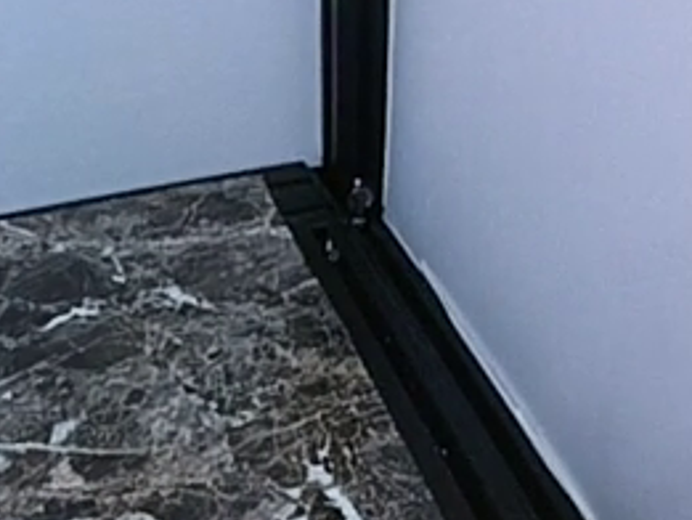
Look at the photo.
- Which of pixel (650,301) and pixel (420,301) is the camera farther from? Return JSON.
- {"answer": "pixel (420,301)"}
- Estimate the distance from the camera to pixel (239,303). Give it in inches. Return JSON.
- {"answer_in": 15.9}
- I want to know how far pixel (239,303) is from pixel (202,470). Give it in inches. Return JSON.
- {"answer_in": 3.9}
- What's the as-the-crow-flies distance from pixel (420,301) to pixel (650,301) (inches)? Return JSON.
- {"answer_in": 6.2}
